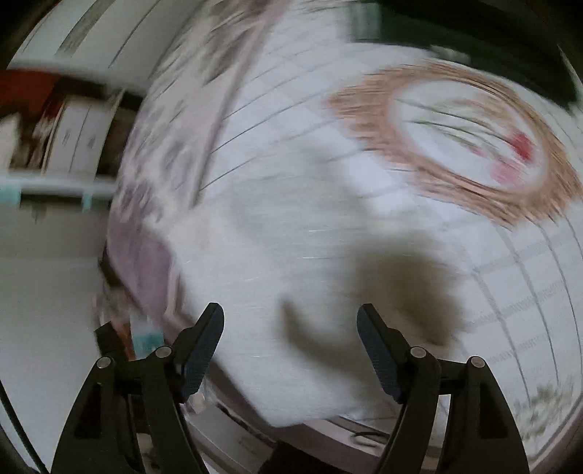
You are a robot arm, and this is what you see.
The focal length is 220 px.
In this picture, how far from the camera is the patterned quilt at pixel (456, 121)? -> 10.5 centimeters
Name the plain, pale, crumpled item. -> A piece of cloth
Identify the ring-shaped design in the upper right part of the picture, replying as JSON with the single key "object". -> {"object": "floral wreath"}
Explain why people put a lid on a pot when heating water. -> A lid keeps the heat in, so the water boils sooner.
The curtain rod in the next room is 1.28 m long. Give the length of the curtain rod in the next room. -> 1.28 m
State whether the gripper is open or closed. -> Open
